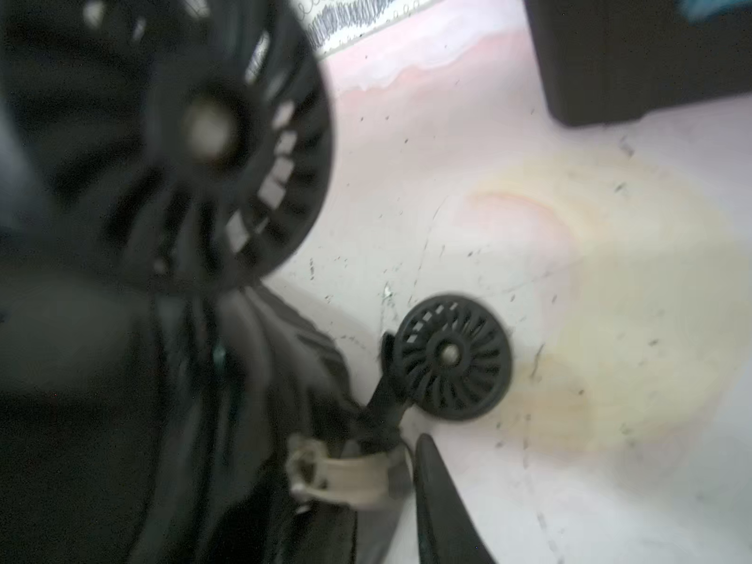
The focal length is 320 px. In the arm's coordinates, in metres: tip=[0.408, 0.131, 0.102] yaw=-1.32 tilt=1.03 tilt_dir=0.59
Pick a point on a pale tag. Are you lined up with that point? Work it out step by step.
Pale tag: at (347, 480)
Going straight down, the gripper lands at: (464, 456)
Offset right in the picture: about 0.002 m
Offset up in the picture: about -0.005 m
Picture right, in the arm's axes = (cos(yaw), sin(yaw)) = (cos(-1.32), sin(-1.32)) = (0.248, -0.969)
Picture up, in the arm's axes = (-sin(yaw), cos(yaw)) = (0.969, 0.248)
Move = offset right * picture right + offset up * picture up = 0.002 * (0.248, -0.969) + (-0.005) * (0.969, 0.248) = (-0.004, -0.003) m
New position = tip + move = (0.408, 0.131) + (-0.004, -0.003) = (0.404, 0.128) m
Length of the move = sqrt((-0.004)^2 + (-0.003)^2) = 0.005 m
Lined up (within 0.02 m)? 0.005 < 0.02, so yes
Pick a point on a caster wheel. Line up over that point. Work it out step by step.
Caster wheel: at (454, 356)
Going straight down, the gripper lands at: (464, 456)
Offset right in the picture: about 0.007 m (measured parallel to the ground, though from here the point appears left of the landing spot)
Offset up in the picture: about 0.040 m
Picture right, in the arm's axes = (cos(yaw), sin(yaw)) = (cos(-1.32), sin(-1.32)) = (0.248, -0.969)
Picture up, in the arm's axes = (-sin(yaw), cos(yaw)) = (0.969, 0.248)
Move = offset right * picture right + offset up * picture up = 0.007 * (0.248, -0.969) + 0.040 * (0.969, 0.248) = (0.040, 0.003) m
New position = tip + move = (0.408, 0.131) + (0.040, 0.003) = (0.448, 0.134) m
Length of the move = sqrt(0.040^2 + 0.003^2) = 0.040 m
Lined up to begin with (within 0.02 m)? 0.040 >= 0.02, so no
